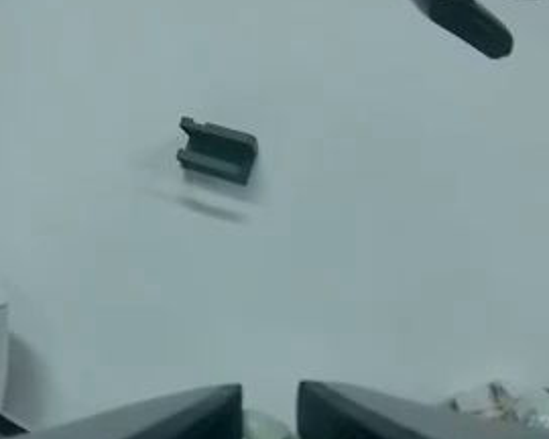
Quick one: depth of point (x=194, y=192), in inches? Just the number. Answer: 28.9
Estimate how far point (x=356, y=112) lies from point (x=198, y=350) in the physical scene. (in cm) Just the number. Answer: 71.3
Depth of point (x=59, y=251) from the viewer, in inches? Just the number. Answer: 28.8
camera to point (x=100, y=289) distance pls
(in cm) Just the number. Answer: 72.5
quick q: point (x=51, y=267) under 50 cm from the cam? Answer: No.
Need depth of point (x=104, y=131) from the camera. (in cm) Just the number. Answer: 74.3
